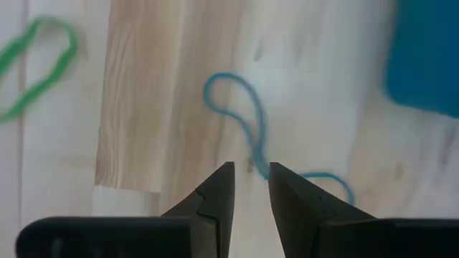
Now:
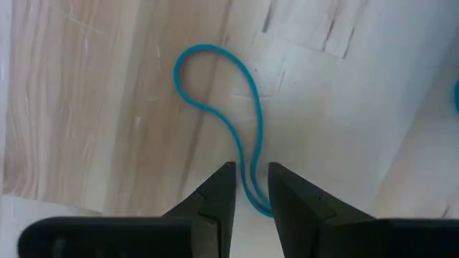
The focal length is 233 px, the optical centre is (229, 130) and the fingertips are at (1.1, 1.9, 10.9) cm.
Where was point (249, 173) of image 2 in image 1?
[258, 156]
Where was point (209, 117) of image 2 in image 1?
[228, 119]
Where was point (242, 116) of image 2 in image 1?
[250, 116]
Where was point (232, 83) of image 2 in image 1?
[241, 95]
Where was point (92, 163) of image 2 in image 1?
[154, 158]
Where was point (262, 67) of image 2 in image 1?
[258, 82]
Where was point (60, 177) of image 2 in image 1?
[132, 170]
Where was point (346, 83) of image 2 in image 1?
[309, 87]
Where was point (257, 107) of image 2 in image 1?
[259, 109]
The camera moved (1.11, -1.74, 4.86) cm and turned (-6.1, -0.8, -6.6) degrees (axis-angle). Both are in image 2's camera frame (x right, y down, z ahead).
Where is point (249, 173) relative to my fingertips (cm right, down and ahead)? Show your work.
In image 1: (258, 156)
Lens distortion: small
Without the rotation = (258, 156) rotated by (6.1, 0.8, 6.6) degrees = (259, 134)
Shift in y = 134 − 173 = -39 px
Pixels from centre = 134 − 130 = 4 px
Depth = (focal length × move down − pixels from centre × move ahead) ÷ shift = (233 × (-1.74) − 4 × 4.86) ÷ (-39) = (-405.42 − 19.44) ÷ (-39) = -424.86 ÷ (-39) = 10.9 cm
Right of the camera = (x − centre x) × depth ÷ focal length = (249 − 229) × 10.9 ÷ 233 = 0.9 cm
Down from the camera = (y − centre y) × depth ÷ focal length = (173 − 130) × 10.9 ÷ 233 = 2.0 cm
From the fingertips = (right, down, depth) − fingertips = (0.9, 2.0, 10.9) − (1.1, 1.9, 10.9) = (-0.2, 0.1, 0.0) cm
Is that point where the fingertips would close? yes
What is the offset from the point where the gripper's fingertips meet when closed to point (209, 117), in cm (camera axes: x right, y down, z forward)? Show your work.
In image 1: (228, 119)
Lens distortion: small
Without the rotation = (228, 119) rotated by (6.1, 0.8, 6.6) degrees = (234, 94)
Shift in x = 234 − 209 = 25 px
Pixels from centre = 234 − 229 = 5 px
Depth = (focal length × move right − pixels from centre × move ahead) ÷ shift = (233 × 1.11 − 5 × 4.86) ÷ 25 = (258.63 − 24.3) ÷ 25 = 234.33 ÷ 25 = 9.4 cm
Right of the camera = (x − centre x) × depth ÷ focal length = (209 − 229) × 9.4 ÷ 233 = -0.8 cm
Down from the camera = (y − centre y) × depth ÷ focal length = (117 − 130) × 9.4 ÷ 233 = -0.5 cm
From the fingertips = (right, down, depth) − fingertips = (-0.8, -0.5, 9.4) − (1.1, 1.9, 10.9) = (-1.9, -2.4, -1.5) cm
Is that point where the fingertips would close? no
